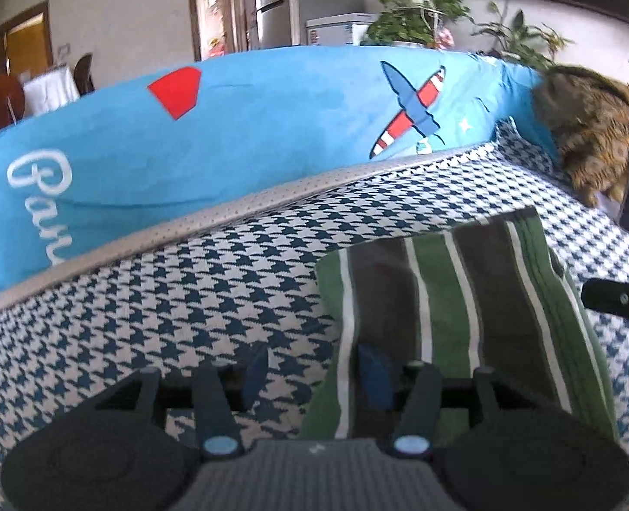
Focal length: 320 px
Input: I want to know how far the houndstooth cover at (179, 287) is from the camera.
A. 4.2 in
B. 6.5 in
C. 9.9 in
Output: C. 9.9 in
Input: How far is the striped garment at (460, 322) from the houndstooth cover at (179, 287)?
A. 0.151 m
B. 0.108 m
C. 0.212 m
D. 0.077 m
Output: C. 0.212 m
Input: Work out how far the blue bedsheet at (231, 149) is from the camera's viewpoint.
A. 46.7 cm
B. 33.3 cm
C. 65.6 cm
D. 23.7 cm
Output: B. 33.3 cm
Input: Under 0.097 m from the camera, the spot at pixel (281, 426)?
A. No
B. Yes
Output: A. No
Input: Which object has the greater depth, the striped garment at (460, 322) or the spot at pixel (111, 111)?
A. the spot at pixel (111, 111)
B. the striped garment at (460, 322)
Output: A. the spot at pixel (111, 111)
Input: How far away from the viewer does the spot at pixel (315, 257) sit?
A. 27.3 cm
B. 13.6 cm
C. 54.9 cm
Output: A. 27.3 cm
